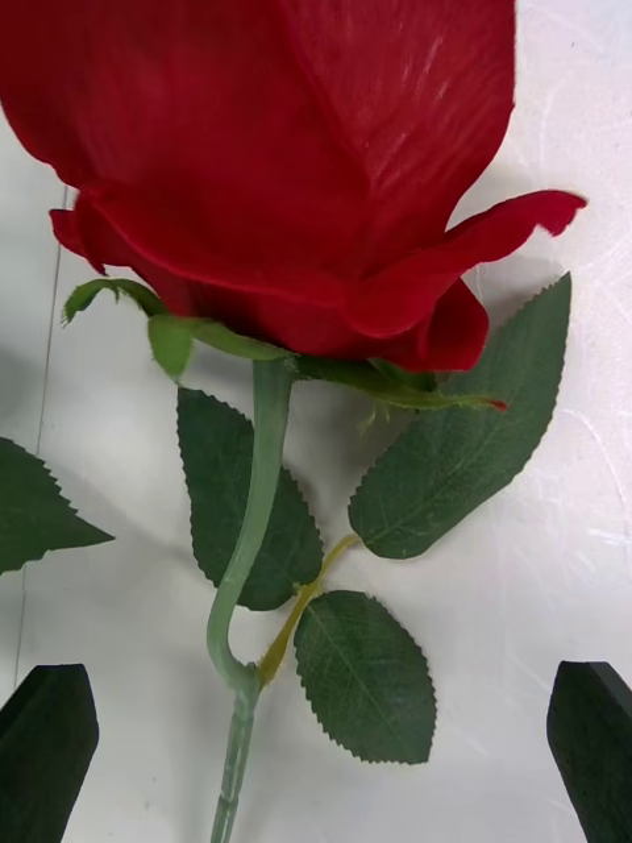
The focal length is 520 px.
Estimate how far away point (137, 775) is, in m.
0.152
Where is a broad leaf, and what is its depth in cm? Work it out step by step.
Position in the image: (365, 680)
Edges: (310, 701), (424, 660)
Span in the image = sqrt((424 - 310)**2 + (701 - 660)**2) = 121 px
Real span ~ 3.0 cm
Distance from the camera = focal length * real span / span in the image = 520 * 3.0 / 121 = 12.9 cm
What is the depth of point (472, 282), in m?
0.115
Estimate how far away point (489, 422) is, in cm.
10.8
